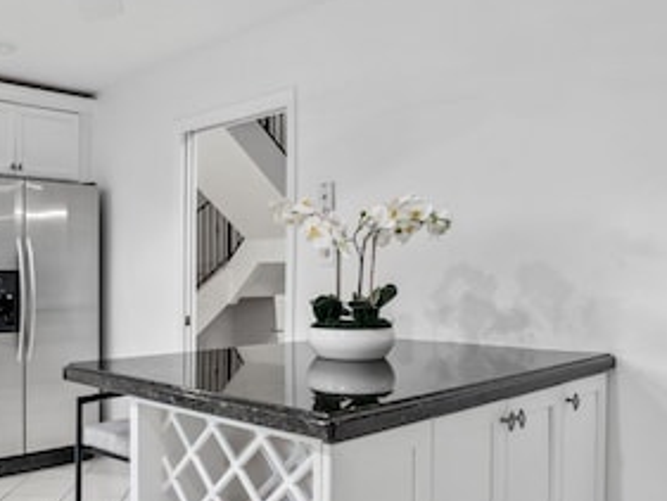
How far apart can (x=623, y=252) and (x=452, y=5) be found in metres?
1.15

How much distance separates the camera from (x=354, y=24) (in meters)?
3.24

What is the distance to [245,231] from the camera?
5372 mm

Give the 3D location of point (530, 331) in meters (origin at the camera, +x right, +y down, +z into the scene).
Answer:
(0.66, 0.29, 2.70)

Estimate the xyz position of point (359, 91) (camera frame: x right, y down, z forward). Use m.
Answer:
(0.08, -0.69, 3.22)

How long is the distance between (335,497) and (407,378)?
1.77 feet

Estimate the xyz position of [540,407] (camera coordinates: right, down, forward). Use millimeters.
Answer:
(540, 435, 2093)

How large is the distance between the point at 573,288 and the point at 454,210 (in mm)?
525

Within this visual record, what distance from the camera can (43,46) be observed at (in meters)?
3.61

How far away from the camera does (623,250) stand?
2542 mm

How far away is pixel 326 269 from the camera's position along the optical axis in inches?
129

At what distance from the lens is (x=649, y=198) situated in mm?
2507

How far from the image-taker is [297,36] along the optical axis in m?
3.45

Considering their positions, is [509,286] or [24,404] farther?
[24,404]

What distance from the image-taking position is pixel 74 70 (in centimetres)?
406

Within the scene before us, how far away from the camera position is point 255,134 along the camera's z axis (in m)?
5.06

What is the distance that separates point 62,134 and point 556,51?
9.81 ft

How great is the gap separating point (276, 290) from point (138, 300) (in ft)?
5.23

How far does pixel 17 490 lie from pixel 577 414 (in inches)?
111

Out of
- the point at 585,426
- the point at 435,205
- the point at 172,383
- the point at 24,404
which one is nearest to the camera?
the point at 172,383

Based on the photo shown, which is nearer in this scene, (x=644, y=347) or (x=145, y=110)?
(x=644, y=347)

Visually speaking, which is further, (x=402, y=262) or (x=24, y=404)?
(x=24, y=404)

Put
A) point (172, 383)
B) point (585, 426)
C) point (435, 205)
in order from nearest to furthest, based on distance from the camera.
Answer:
1. point (172, 383)
2. point (585, 426)
3. point (435, 205)
